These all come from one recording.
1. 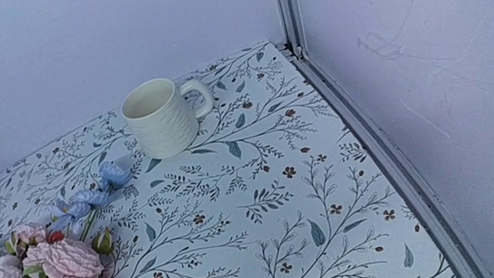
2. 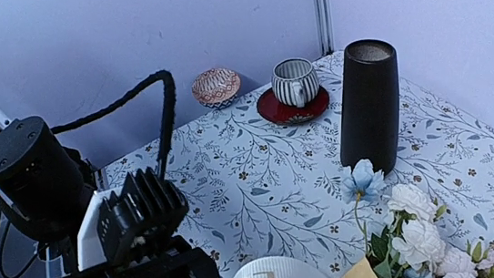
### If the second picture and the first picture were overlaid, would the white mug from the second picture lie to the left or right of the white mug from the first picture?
right

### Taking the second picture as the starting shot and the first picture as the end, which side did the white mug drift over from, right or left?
right

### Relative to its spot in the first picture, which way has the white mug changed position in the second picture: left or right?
right

